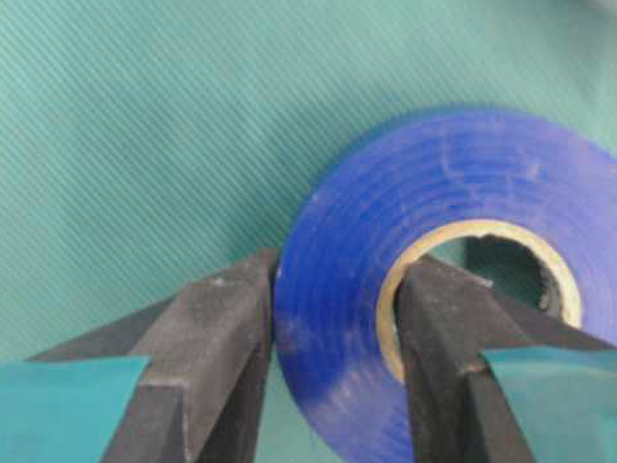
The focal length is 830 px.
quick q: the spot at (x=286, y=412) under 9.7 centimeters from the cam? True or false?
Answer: False
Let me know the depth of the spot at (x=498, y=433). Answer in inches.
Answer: 3.0
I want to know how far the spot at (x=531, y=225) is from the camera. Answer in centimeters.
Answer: 13.5
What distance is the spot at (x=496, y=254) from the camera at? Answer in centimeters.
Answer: 16.3
